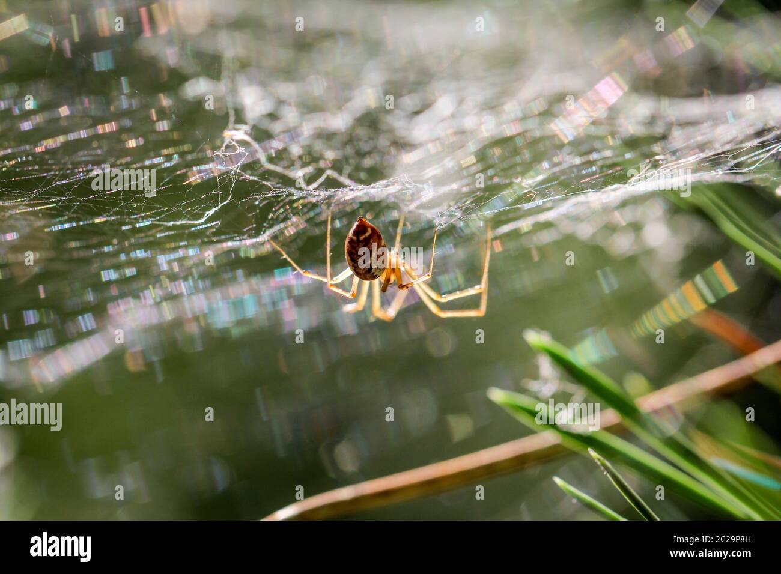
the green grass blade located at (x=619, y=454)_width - 0.1 cm
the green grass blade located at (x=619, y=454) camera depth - 3.4 cm
